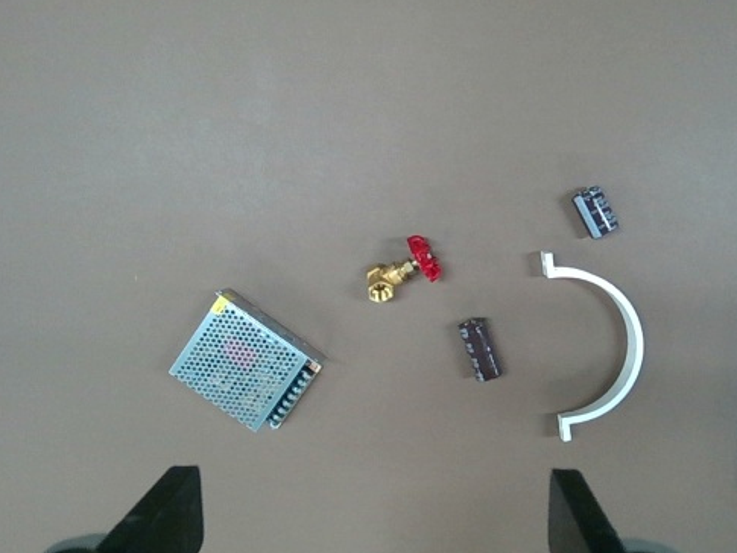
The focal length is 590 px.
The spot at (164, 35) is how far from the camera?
The spot at (164, 35) sits about 62.0 cm away.
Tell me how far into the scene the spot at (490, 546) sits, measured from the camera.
Roughly 64.4 cm from the viewpoint.
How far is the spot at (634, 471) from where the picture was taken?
It's about 62.0 cm away.
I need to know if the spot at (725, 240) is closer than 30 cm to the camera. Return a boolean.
False
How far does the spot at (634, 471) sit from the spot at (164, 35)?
Around 67.9 cm, point to point.
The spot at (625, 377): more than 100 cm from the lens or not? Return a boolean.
False
